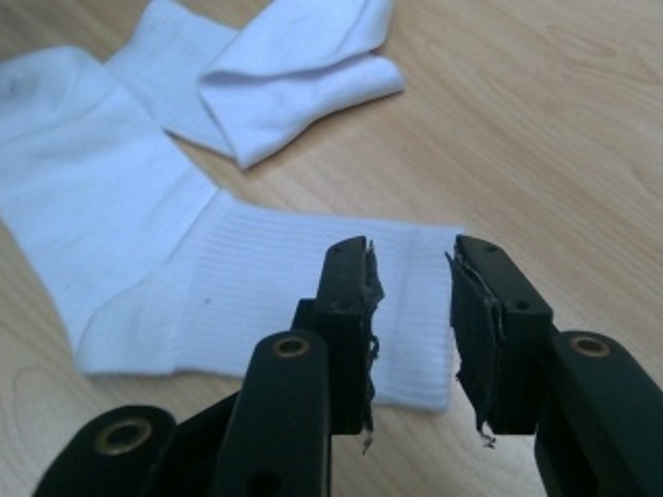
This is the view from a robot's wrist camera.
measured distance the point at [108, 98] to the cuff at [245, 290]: 139 mm
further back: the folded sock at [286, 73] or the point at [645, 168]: the folded sock at [286, 73]
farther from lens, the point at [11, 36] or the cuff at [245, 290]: the point at [11, 36]
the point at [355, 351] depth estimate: 77 mm
